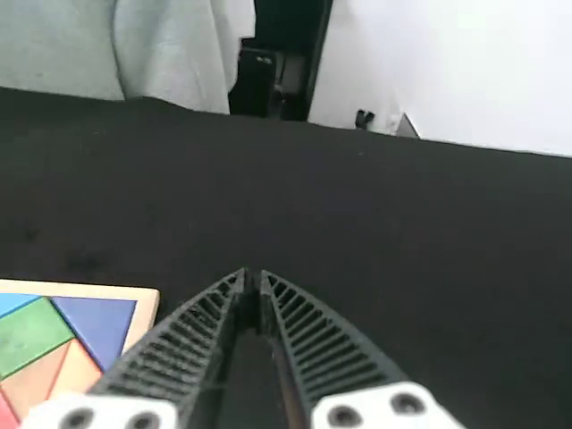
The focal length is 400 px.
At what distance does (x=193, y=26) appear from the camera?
458 mm

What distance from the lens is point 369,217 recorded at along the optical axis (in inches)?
12.28

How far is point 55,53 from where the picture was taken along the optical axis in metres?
0.423

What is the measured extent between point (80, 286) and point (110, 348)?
4.7 centimetres

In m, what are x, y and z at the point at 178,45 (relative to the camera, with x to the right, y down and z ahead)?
(-0.115, -0.182, 0.456)

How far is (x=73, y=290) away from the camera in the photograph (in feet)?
0.767

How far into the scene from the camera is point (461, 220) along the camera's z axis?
0.321m

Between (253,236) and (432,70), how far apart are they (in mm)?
1166

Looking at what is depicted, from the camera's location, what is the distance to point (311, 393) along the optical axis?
3.22 inches

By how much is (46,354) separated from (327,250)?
17.5cm

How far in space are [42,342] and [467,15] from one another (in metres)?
1.222

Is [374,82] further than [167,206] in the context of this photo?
Yes

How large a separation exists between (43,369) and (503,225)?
0.323 metres

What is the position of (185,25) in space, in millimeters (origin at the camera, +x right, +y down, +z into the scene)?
(-106, -203, 452)

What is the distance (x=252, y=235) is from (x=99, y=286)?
0.101 metres

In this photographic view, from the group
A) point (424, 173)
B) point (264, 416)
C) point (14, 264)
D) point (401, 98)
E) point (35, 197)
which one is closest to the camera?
point (264, 416)

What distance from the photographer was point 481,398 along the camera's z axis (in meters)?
0.217

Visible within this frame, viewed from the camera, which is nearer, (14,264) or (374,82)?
(14,264)

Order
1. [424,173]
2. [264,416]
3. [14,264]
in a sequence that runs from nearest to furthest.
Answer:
[264,416]
[14,264]
[424,173]

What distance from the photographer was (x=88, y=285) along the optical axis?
0.237 m

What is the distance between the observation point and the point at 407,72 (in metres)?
1.361

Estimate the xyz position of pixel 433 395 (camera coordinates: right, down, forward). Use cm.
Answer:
(8.0, 9.9, 21.6)
